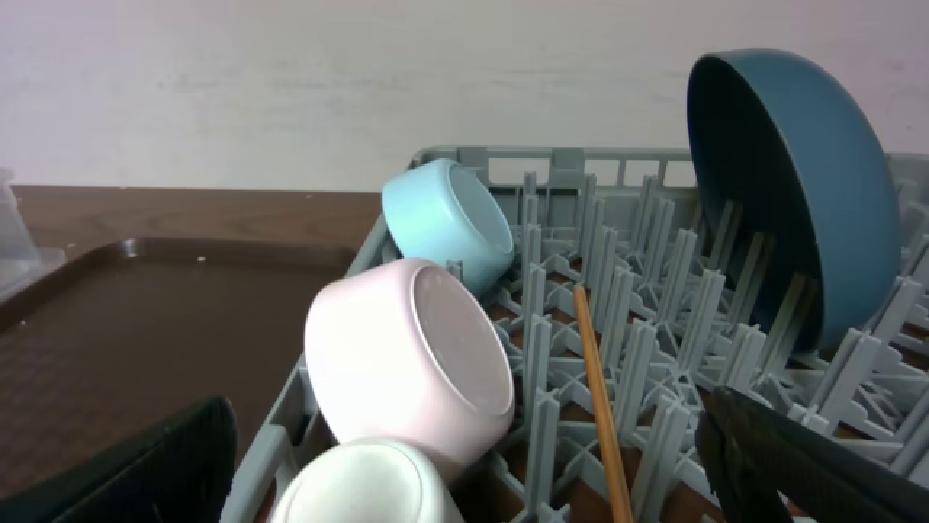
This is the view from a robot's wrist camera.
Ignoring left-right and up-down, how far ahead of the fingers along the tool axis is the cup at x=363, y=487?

0.039 m

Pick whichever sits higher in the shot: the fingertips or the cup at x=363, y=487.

The fingertips

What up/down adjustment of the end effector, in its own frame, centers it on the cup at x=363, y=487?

0.064 m down

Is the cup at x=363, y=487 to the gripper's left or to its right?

Left

